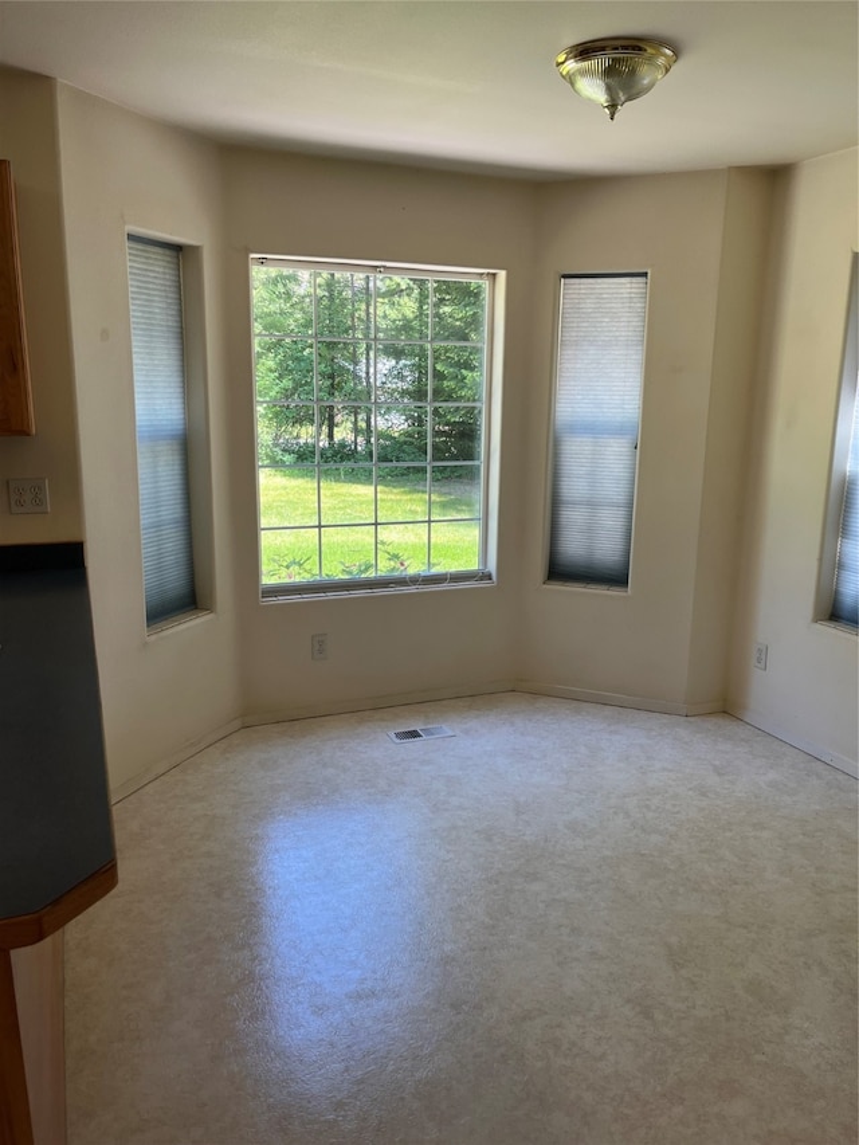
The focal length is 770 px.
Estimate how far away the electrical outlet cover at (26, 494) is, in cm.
243.6
